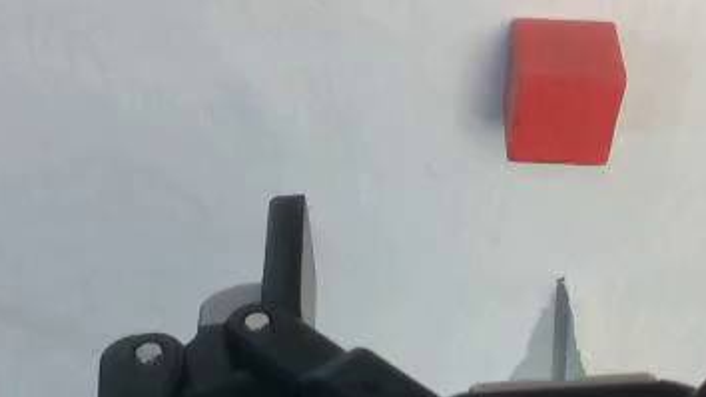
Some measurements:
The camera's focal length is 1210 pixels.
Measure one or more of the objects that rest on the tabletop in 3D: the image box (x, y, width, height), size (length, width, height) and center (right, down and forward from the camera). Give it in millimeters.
- red cube: [505, 18, 121, 148]; [52, 49, 52]; [97, -53, 593] mm

